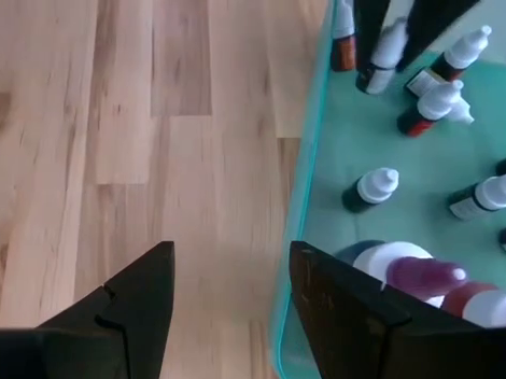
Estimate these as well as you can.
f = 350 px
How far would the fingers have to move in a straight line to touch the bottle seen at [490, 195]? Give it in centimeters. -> 18.1cm
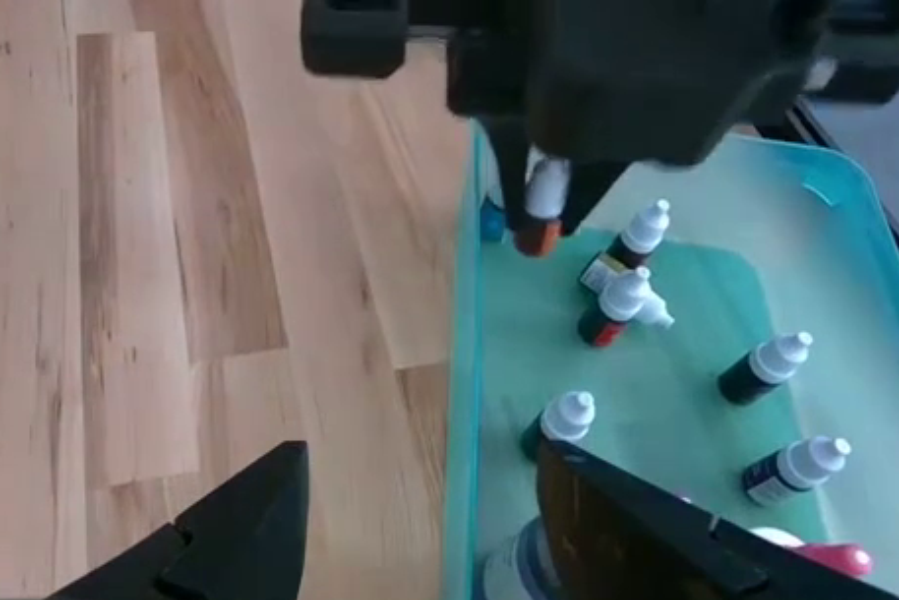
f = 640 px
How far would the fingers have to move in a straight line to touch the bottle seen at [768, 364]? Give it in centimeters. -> 23.2cm
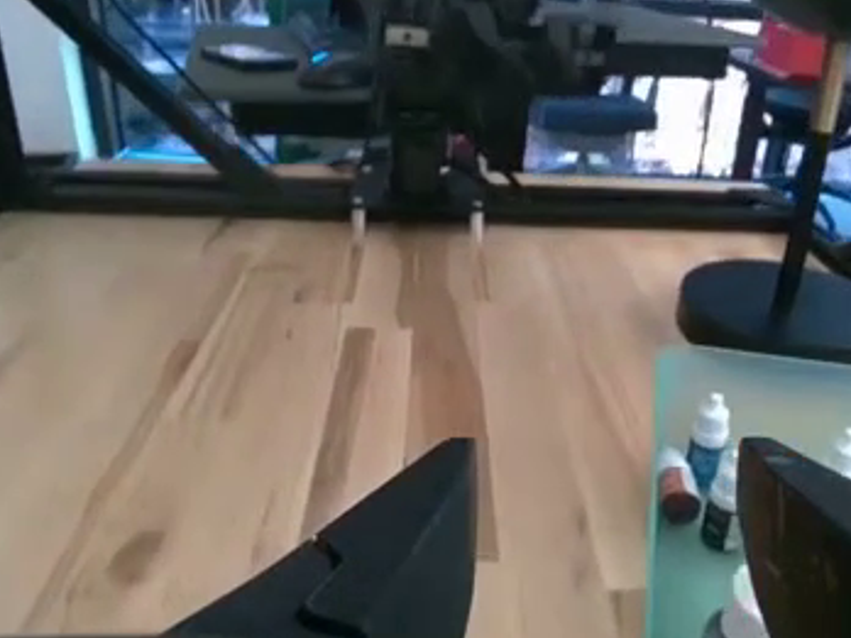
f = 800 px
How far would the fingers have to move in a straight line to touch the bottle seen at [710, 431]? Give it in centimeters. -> 28.9cm
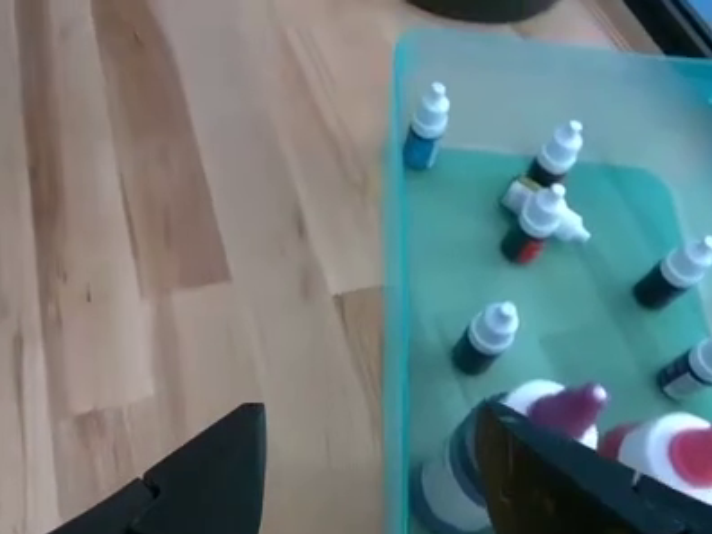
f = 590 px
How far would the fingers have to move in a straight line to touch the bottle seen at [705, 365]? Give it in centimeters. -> 20.9cm
